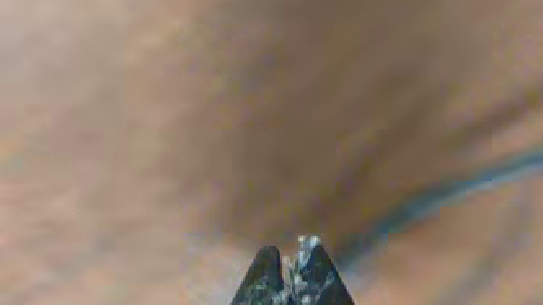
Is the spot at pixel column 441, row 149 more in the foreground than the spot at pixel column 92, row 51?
Yes.
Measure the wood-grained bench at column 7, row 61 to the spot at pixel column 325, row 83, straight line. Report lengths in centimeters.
About 11.2 centimetres.
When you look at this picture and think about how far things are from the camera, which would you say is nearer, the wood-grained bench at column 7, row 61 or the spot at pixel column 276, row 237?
The spot at pixel column 276, row 237, it seems.
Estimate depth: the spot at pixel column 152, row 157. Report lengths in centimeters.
That's 16.9 centimetres.
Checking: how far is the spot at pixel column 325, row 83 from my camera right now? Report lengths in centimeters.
The camera is 16.1 centimetres from the spot at pixel column 325, row 83.
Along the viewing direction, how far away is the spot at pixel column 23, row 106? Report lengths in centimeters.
Its depth is about 18.0 centimetres.
